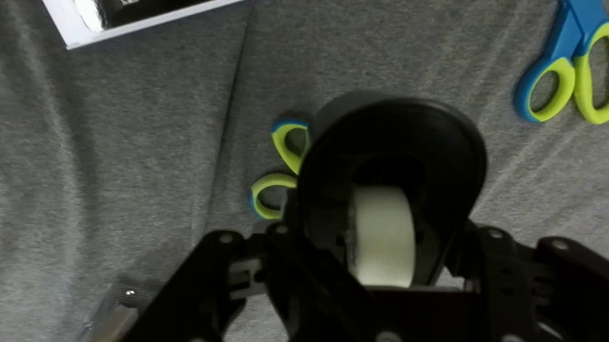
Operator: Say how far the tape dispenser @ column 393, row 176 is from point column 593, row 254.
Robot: around 6.7 cm
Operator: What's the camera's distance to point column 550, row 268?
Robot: around 11.3 cm
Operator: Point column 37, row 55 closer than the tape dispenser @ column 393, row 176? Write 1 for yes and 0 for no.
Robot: 0
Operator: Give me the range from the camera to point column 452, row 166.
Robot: around 11.9 cm
